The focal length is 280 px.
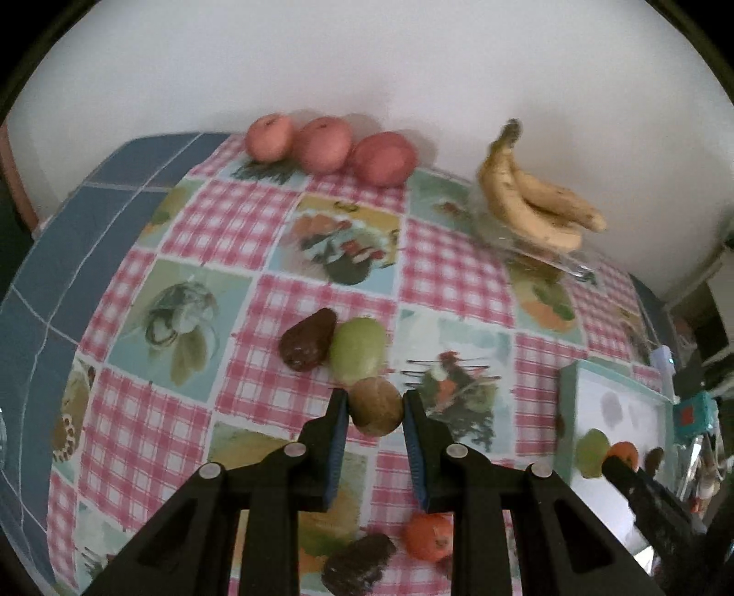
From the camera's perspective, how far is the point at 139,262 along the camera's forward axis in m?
0.215

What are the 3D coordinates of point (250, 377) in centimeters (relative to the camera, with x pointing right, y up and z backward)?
(-9.2, -4.2, -19.8)

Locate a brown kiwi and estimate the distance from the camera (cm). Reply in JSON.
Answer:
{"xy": [376, 406], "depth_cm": 10.7}

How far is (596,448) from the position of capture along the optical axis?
0.611ft

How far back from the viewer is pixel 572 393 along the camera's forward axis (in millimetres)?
219

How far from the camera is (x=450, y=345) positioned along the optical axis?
24.4 centimetres

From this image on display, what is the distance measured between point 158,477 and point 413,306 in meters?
0.261

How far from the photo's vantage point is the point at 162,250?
22.7 centimetres

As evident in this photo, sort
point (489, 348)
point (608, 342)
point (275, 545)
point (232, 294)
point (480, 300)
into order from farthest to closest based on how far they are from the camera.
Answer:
point (608, 342)
point (480, 300)
point (489, 348)
point (232, 294)
point (275, 545)

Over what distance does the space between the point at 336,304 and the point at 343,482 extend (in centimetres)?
14.4

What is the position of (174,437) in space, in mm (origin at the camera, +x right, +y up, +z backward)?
(-148, -87, -160)

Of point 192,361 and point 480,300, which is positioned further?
point 480,300

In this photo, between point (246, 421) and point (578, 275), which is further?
point (578, 275)

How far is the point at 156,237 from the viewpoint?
232 mm

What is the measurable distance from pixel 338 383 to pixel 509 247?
9.35 inches

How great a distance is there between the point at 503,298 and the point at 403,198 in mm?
176

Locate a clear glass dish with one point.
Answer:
(527,250)

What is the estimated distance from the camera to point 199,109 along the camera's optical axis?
30.9 centimetres

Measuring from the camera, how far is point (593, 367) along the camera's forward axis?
23.6 centimetres

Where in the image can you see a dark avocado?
(357,568)

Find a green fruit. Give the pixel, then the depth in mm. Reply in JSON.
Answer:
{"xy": [357, 350], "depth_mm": 189}
